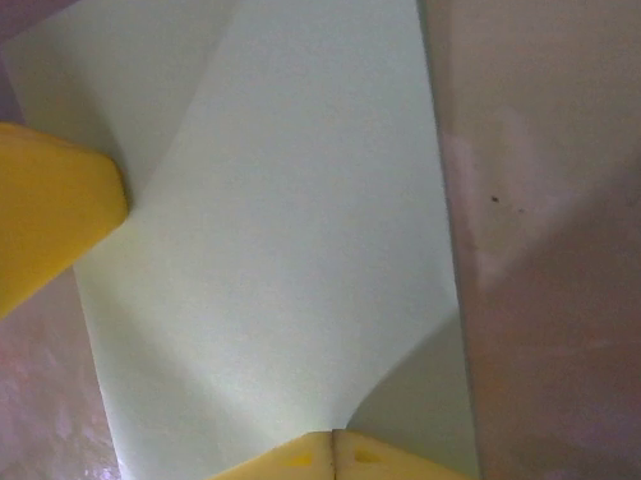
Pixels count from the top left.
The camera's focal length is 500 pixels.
From the viewpoint of this photo, the spot at pixel (133, 326) is 0.119m away.
Relative to the camera, the spot at pixel (180, 461) sits at a depth of 0.123m.
The distance of the spot at pixel (180, 461) from the spot at pixel (218, 217) is about 0.069m.
The distance from the camera to the spot at pixel (218, 217) is 0.095m.
